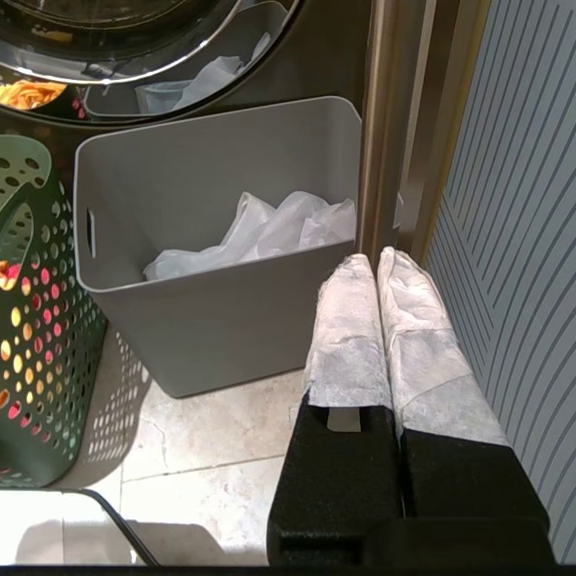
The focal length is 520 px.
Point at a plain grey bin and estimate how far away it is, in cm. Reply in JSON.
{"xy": [214, 325], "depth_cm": 62.1}
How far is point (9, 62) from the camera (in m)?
0.586
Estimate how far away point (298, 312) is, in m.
0.647
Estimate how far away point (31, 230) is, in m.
0.573
